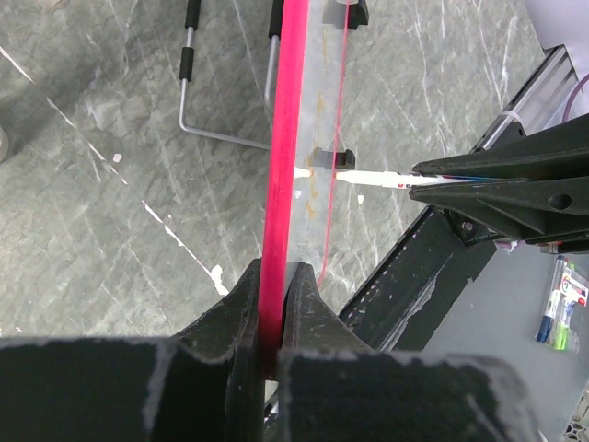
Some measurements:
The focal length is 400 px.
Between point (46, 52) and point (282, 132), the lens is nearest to point (282, 132).
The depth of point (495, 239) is 542 mm.
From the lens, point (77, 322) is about 299 mm away.
